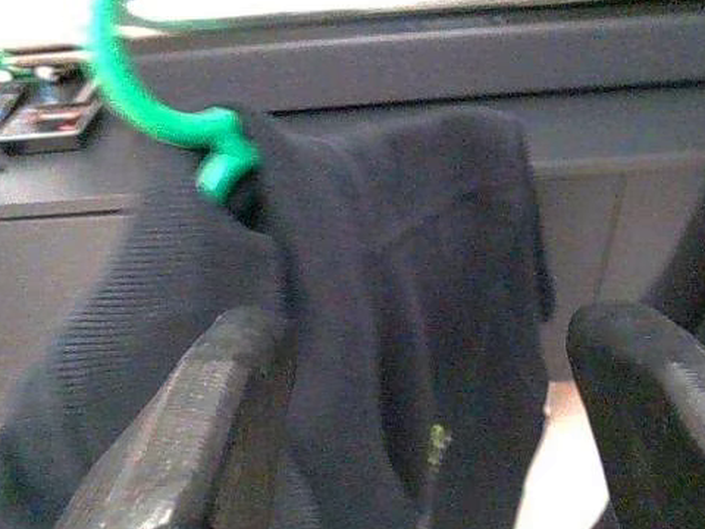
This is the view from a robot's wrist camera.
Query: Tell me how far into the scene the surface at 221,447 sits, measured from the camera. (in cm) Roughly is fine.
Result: The depth is 6 cm.
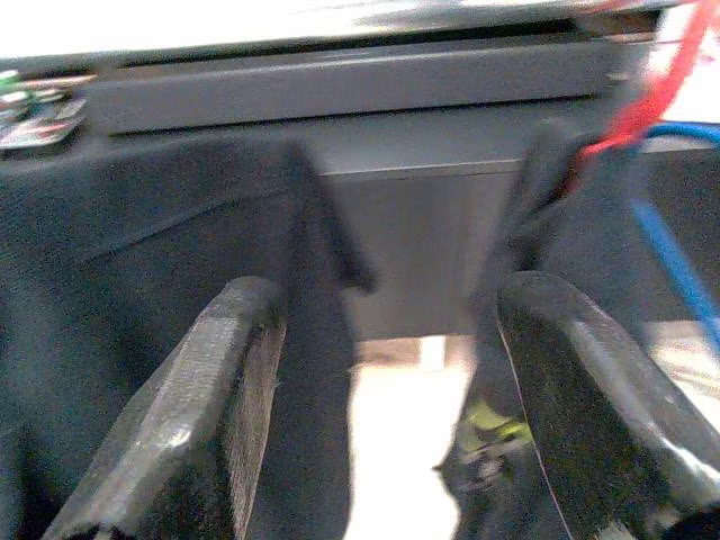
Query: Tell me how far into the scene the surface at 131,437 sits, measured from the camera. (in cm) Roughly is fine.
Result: The depth is 6 cm.
